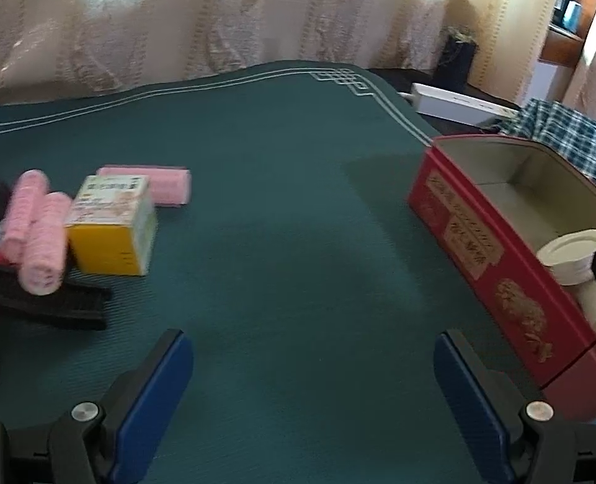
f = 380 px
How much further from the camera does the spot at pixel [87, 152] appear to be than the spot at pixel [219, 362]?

About 11.9cm.

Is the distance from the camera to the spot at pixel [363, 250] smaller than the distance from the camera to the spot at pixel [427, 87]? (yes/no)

Yes.

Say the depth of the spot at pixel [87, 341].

About 19.0cm.

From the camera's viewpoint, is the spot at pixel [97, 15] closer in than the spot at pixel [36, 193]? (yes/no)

No.

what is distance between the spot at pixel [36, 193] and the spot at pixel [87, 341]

About 11.0cm.

